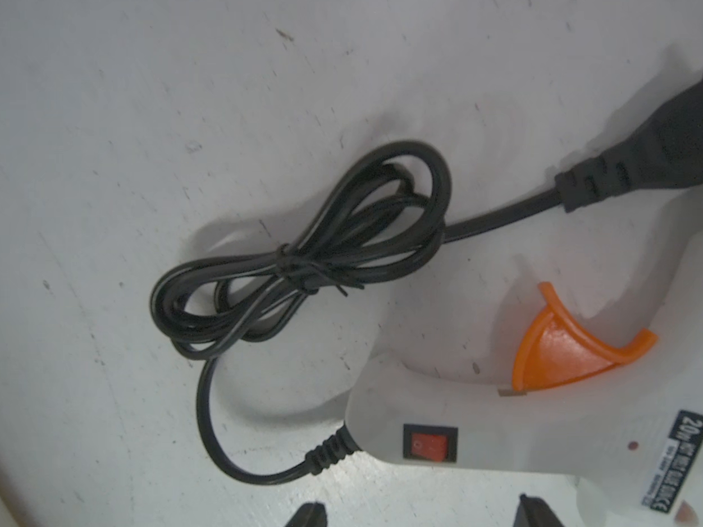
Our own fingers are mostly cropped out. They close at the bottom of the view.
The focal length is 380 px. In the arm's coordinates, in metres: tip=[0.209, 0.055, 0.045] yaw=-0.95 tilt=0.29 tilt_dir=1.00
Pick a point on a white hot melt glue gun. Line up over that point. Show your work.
White hot melt glue gun: pixel (588, 367)
Where the gripper would land: (398, 457)
Error right in the image ~ 0.056 m
Error up in the image ~ 0.025 m
Image right, in the arm's axes = (cos(yaw), sin(yaw)) = (cos(-0.95), sin(-0.95)) = (0.582, -0.813)
Image up, in the arm's axes = (-sin(yaw), cos(yaw)) = (0.813, 0.582)
Move = error right * image right + error up * image up = 0.056 * (0.582, -0.813) + 0.025 * (0.813, 0.582) = (0.053, -0.031) m
Goal = tip + move = (0.209, 0.055) + (0.053, -0.031) = (0.262, 0.024) m
Length of the move = sqrt(0.053**2 + (-0.031)**2) = 0.061 m
Already lined up (within 0.02 m)? 0.061 >= 0.02, so no
